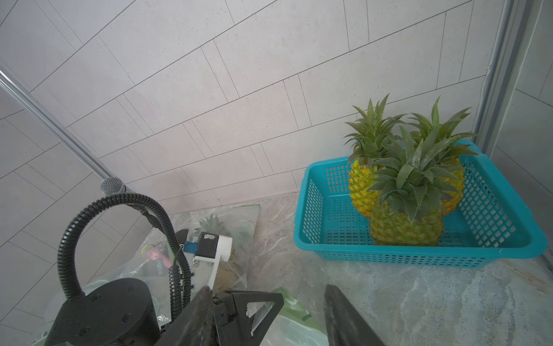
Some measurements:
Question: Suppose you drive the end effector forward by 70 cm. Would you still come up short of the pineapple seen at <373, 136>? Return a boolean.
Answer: false

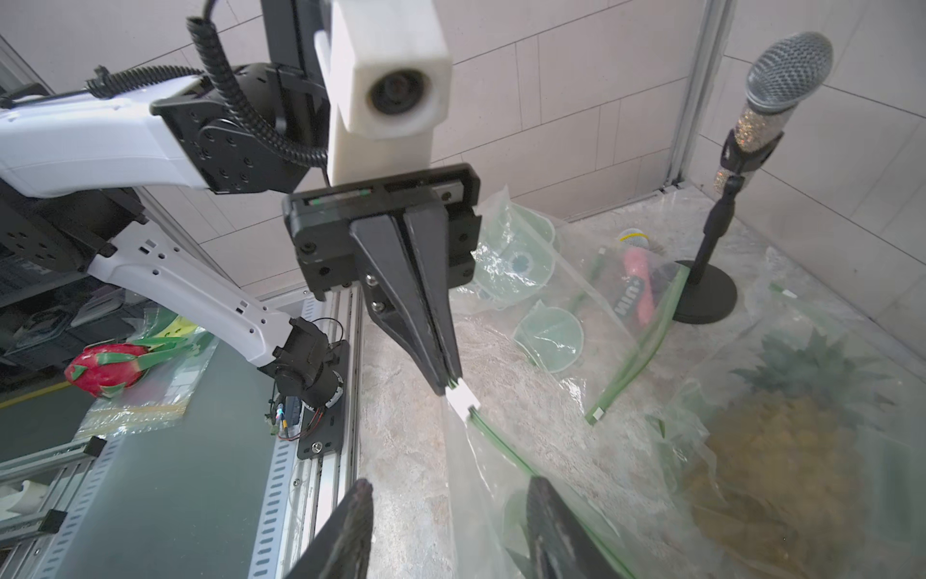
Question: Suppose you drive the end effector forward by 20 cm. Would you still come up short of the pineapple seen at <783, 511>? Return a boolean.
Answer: false

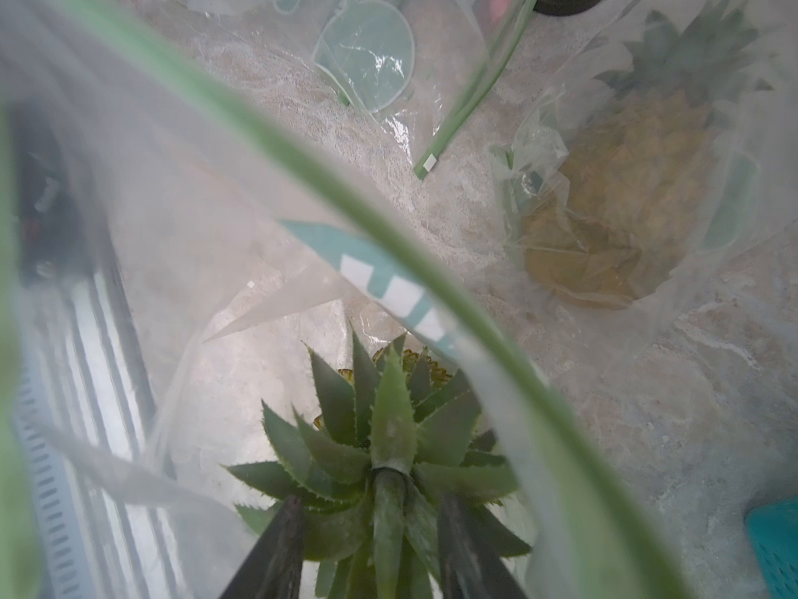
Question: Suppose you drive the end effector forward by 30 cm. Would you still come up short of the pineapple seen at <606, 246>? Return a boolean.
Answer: false

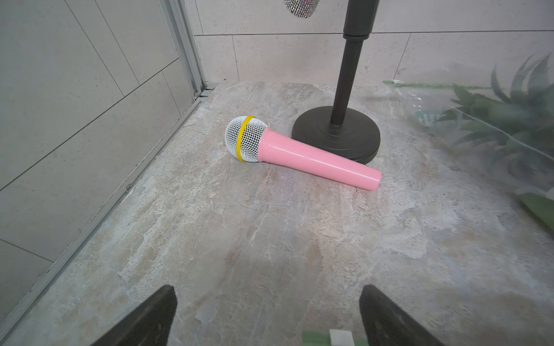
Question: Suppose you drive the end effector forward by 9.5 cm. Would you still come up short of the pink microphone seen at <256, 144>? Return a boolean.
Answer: true

